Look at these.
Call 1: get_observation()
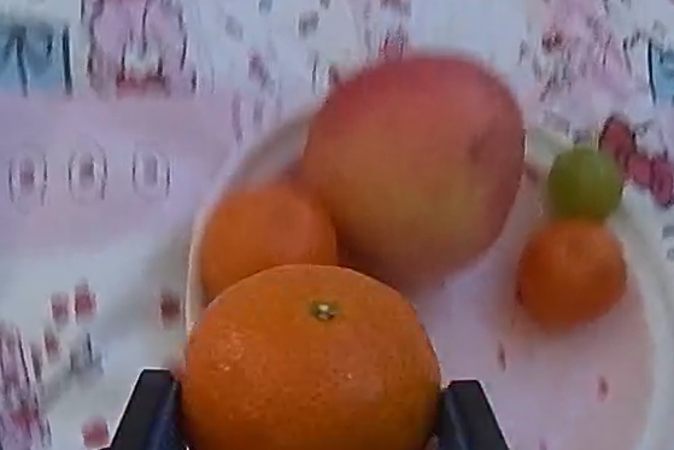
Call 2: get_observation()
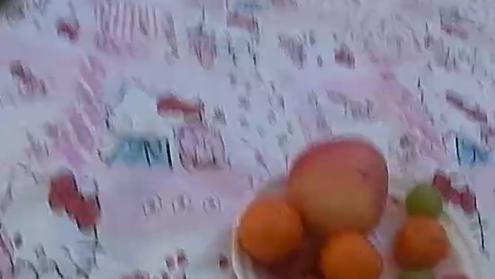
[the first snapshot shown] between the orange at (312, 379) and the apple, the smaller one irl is the orange.
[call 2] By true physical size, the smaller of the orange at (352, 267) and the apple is the orange.
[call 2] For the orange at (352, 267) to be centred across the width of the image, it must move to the left.
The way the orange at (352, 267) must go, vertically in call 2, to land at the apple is up.
